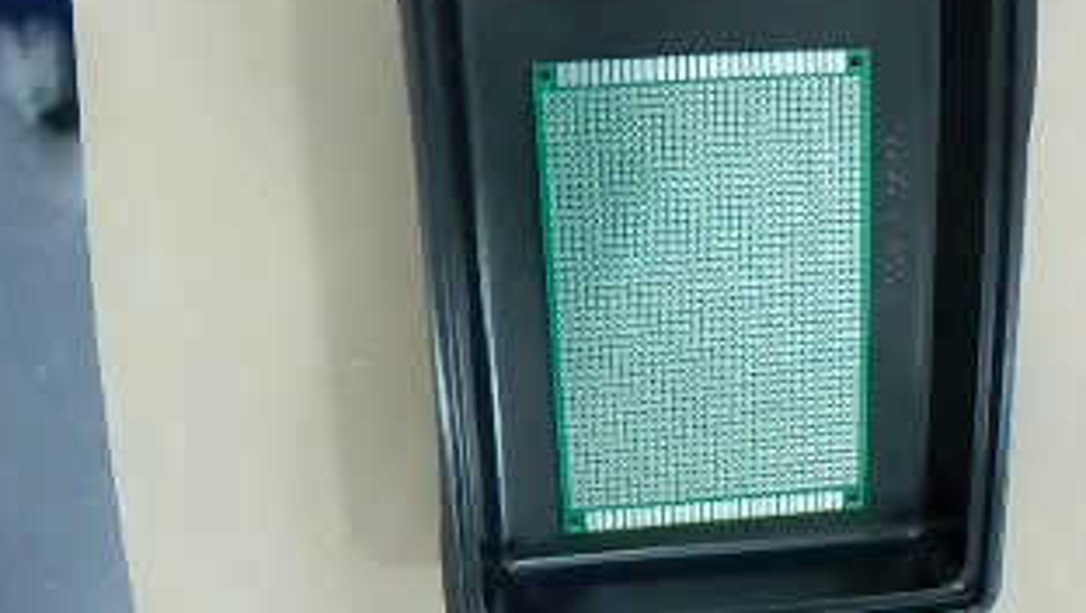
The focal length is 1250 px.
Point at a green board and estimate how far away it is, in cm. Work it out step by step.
Position in the image: (701, 175)
Edge pixels: (699, 57), (728, 519)
Apparent size = sqrt((728 - 699)^2 + (519 - 57)^2) = 463 px
Physical size ≈ 11.8 cm
Depth = focal length * physical size / apparent size = 1250 * 11.8 / 463 = 31.9 cm
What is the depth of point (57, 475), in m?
1.236
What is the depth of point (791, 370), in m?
0.309
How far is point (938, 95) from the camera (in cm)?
28.5
